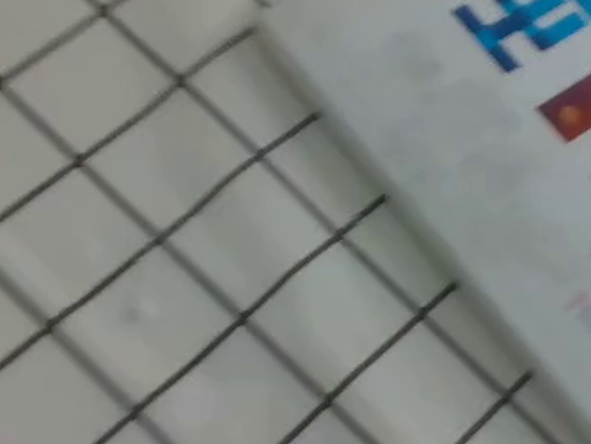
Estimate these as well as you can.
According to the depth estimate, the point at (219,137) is 16 inches from the camera.
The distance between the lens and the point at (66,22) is 17 inches.
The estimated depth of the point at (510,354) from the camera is 15 inches.
